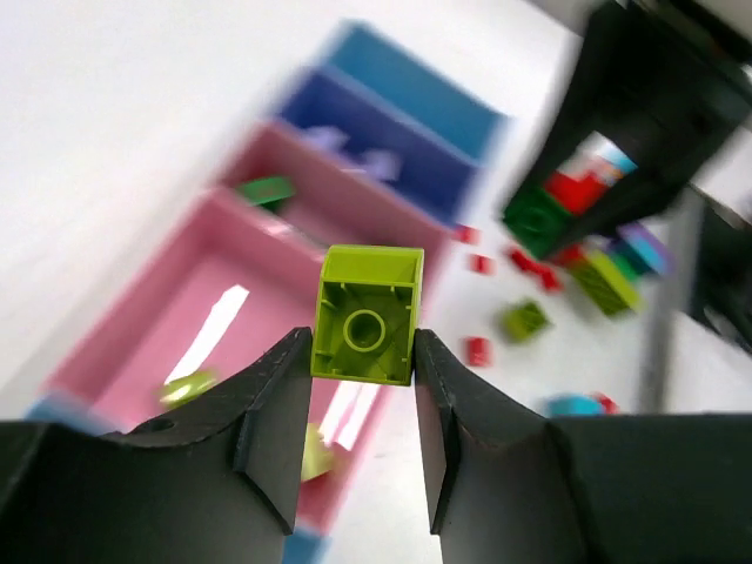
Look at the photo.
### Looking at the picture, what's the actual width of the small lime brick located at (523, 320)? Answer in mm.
38 mm

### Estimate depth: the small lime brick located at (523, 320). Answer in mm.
409 mm

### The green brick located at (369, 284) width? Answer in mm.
31 mm

